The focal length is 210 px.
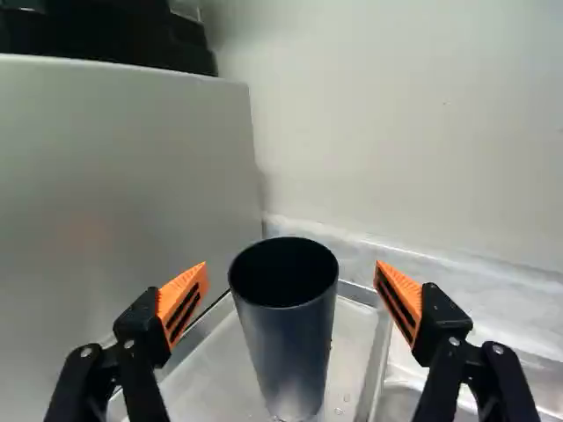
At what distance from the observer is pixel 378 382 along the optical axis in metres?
0.221

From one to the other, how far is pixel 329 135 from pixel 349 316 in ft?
0.922

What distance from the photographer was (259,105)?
36.9 cm

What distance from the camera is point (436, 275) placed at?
30.6 cm

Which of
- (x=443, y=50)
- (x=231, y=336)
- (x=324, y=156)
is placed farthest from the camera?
(x=324, y=156)

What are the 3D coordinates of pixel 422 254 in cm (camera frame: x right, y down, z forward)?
(19.8, 5.3, 31.0)

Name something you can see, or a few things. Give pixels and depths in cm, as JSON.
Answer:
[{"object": "metal tray", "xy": [211, 374], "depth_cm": 25.5}, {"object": "wall", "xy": [404, 132], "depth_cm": 28.1}, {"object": "dark cup", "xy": [289, 351], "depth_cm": 15.1}]

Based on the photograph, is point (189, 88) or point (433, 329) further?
point (189, 88)

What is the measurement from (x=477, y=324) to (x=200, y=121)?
457mm

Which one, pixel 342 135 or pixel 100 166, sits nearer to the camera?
pixel 100 166

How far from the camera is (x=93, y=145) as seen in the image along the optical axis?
0.161 meters

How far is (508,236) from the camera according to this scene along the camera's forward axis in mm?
267

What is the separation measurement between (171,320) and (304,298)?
131 mm

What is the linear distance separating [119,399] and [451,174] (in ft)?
1.509

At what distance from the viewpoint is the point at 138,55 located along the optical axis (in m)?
0.200

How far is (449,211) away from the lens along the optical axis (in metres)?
0.289

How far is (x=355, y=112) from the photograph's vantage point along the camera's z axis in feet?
0.988

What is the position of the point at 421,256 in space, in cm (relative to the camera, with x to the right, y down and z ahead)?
(19.6, 5.6, 31.0)
